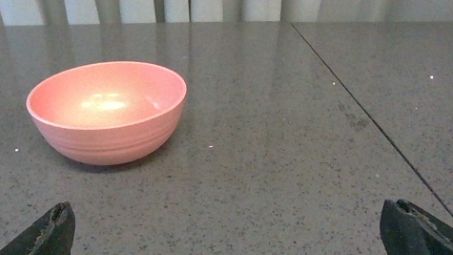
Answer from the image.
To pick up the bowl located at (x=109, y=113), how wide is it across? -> Roughly 120mm
